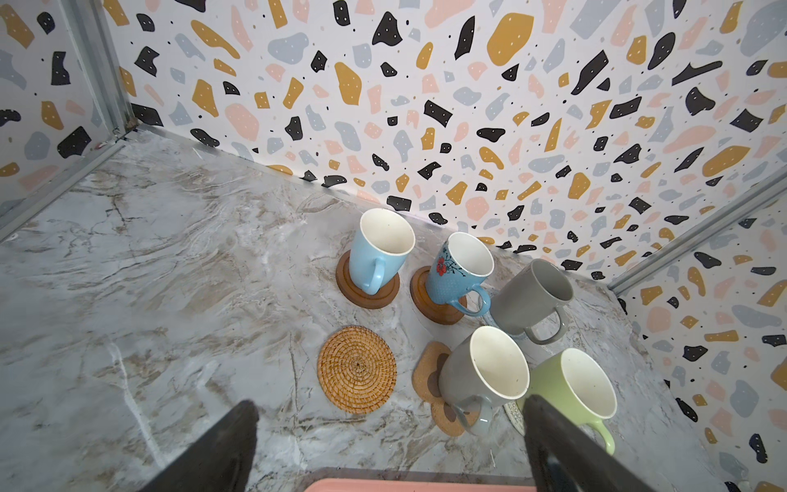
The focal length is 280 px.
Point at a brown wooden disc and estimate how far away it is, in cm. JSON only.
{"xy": [367, 304], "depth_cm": 42.3}
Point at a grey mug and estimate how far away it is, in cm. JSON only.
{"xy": [539, 291], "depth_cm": 42.7}
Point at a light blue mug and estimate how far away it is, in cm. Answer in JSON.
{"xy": [378, 258], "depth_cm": 35.9}
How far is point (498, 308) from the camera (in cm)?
49.9
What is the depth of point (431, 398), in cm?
37.3
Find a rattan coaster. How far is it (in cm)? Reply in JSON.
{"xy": [356, 363], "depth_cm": 36.6}
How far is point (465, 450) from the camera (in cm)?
35.6
